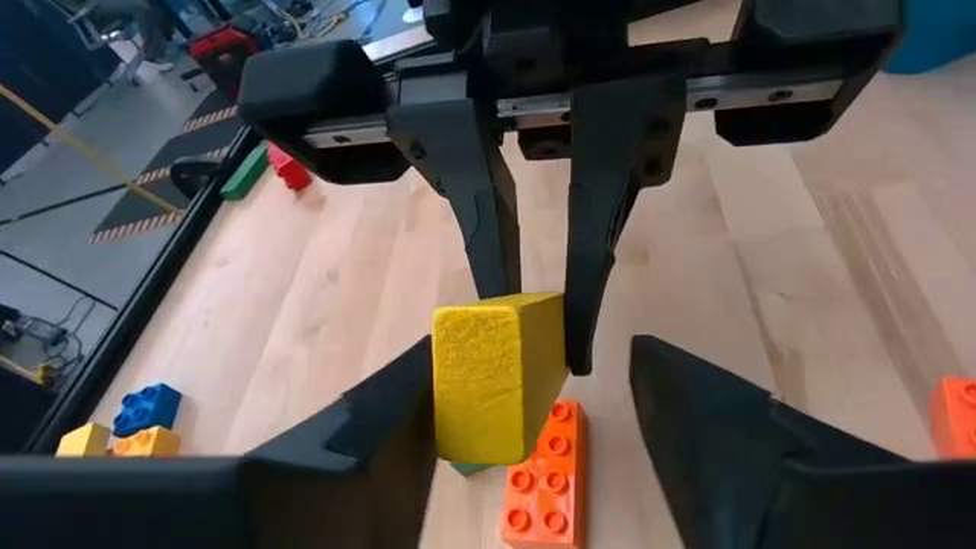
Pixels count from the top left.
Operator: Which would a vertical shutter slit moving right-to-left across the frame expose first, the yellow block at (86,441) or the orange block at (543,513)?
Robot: the orange block
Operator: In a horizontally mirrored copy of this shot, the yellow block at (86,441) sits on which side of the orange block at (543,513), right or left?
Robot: right
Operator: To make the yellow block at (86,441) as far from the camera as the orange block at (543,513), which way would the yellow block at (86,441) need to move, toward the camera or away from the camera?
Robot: toward the camera
